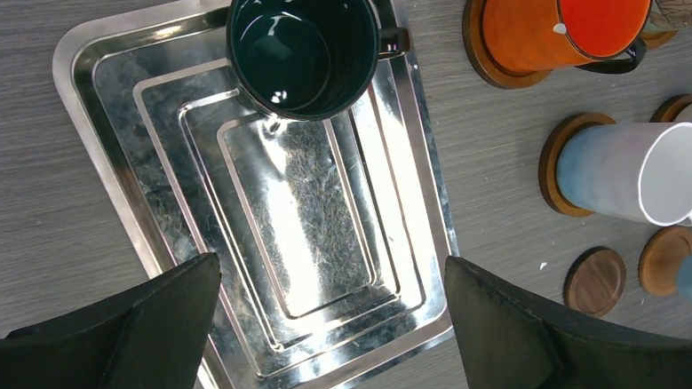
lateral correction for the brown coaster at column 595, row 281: right
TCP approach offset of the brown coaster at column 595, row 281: 144 millimetres
